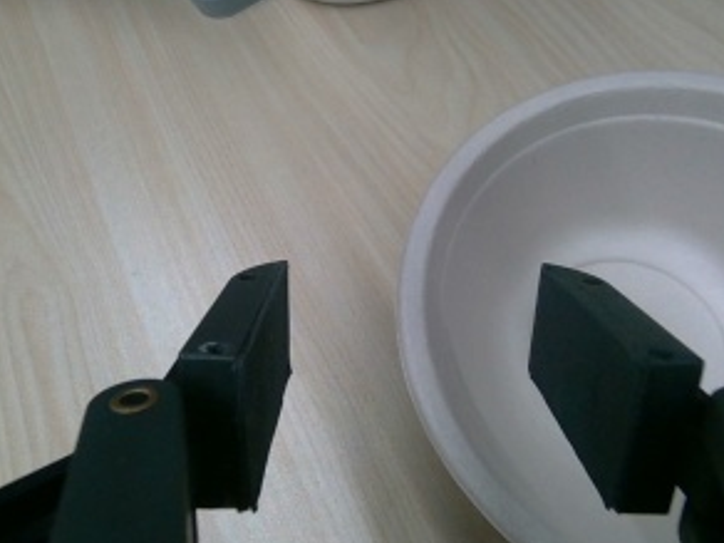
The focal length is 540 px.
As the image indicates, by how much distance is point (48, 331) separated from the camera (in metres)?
0.186

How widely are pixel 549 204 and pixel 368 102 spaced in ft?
0.275

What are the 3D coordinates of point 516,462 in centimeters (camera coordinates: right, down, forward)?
(4.3, 5.4, 15.2)

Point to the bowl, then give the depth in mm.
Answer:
[675,214], 166 mm

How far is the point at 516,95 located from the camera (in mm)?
202

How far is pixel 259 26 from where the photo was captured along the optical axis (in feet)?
0.759

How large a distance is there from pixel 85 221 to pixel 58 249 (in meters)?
0.014

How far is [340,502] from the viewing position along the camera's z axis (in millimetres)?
154

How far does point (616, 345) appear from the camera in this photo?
0.075 m

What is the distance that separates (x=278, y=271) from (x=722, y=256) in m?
0.140

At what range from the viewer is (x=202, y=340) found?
0.075 meters

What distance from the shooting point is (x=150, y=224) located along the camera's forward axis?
198 millimetres

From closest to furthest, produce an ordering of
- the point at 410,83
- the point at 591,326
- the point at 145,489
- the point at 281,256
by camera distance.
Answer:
the point at 145,489 → the point at 591,326 → the point at 281,256 → the point at 410,83

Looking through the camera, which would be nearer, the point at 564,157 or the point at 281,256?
the point at 564,157

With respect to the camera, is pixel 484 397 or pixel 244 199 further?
pixel 244 199

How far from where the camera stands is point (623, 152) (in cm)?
15.6

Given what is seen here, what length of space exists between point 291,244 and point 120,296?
63 mm

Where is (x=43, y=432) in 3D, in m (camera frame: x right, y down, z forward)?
(-0.102, 0.052, 0.172)
